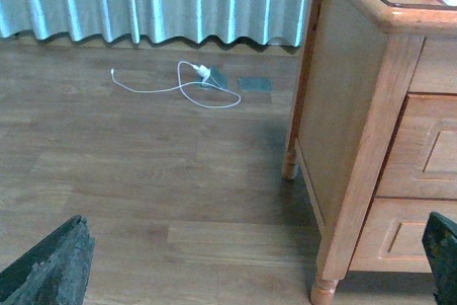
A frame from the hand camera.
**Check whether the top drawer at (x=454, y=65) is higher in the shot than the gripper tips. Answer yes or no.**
Yes

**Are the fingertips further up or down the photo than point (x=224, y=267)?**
Up

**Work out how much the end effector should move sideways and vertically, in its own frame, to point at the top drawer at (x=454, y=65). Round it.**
25 cm to the right; 7 cm down

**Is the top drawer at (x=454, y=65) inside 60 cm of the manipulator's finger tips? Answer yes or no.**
Yes

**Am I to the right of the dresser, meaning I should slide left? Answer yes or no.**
No

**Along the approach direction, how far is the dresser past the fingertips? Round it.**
About 34 cm

